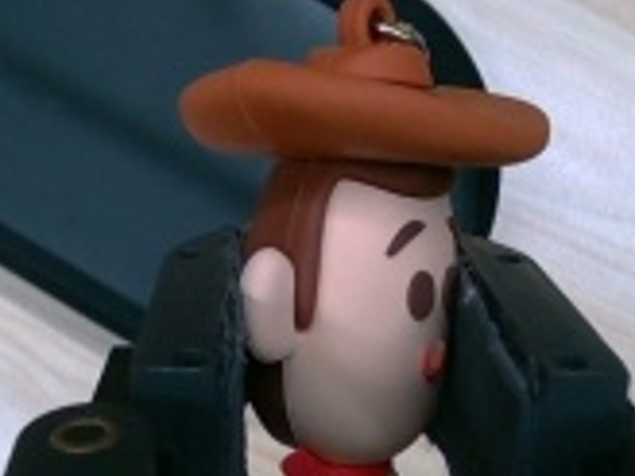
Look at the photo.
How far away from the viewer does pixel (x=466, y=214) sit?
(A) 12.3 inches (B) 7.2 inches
A
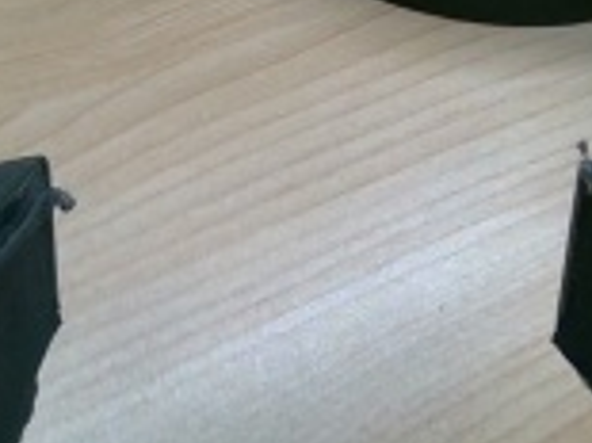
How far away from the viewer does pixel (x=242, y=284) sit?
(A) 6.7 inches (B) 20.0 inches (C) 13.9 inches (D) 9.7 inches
A
